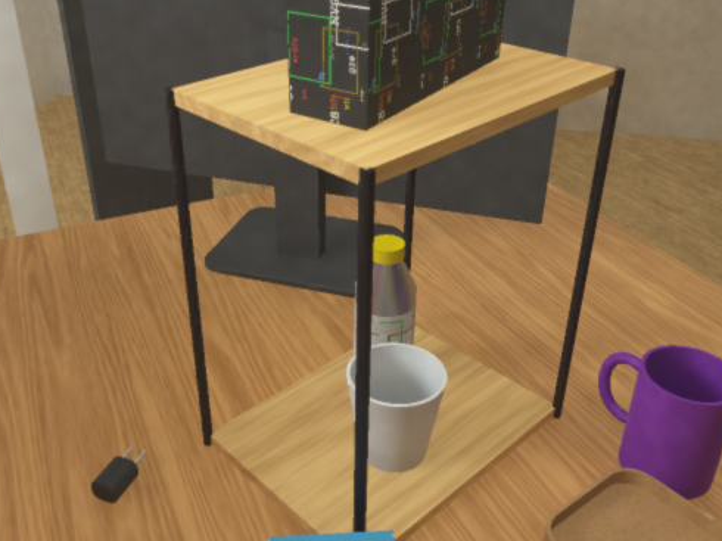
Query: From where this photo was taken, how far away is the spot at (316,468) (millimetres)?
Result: 639 mm.
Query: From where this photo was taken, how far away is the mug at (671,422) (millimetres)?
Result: 603 mm.
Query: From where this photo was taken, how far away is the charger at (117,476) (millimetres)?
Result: 612 mm.
